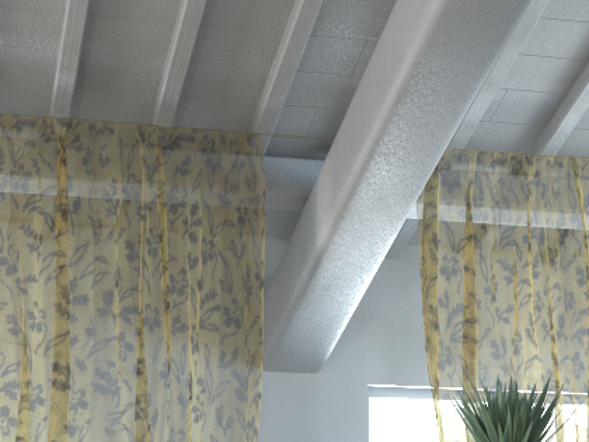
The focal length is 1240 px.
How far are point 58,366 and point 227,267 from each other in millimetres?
4430

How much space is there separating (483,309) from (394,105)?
24.5 ft

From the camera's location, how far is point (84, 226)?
430 inches

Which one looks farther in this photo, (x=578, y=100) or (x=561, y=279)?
(x=561, y=279)

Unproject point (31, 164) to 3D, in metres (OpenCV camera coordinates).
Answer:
(-2.26, -0.48, 10.56)

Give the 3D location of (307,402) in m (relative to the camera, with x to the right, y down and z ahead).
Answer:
(0.06, 0.86, 5.90)

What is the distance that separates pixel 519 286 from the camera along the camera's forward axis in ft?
38.4

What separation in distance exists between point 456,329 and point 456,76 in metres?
7.41

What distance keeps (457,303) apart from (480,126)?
20.5 feet

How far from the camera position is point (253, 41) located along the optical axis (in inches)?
193

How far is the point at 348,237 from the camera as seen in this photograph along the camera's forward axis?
16.5 feet

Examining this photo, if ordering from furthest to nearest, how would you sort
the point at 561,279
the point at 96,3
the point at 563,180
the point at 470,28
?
the point at 563,180 → the point at 561,279 → the point at 96,3 → the point at 470,28

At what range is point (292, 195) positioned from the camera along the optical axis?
530 cm

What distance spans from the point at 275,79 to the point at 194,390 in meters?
5.54

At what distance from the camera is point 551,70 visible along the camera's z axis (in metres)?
5.25

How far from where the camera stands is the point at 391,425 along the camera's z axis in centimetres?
616

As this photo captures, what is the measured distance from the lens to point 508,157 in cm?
1167

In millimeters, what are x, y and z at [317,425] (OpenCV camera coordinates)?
(108, 970, 5893)

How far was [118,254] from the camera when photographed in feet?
33.0

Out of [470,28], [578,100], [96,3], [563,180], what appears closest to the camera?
[470,28]

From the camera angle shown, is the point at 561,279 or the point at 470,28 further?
the point at 561,279

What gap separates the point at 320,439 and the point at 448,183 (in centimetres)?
596
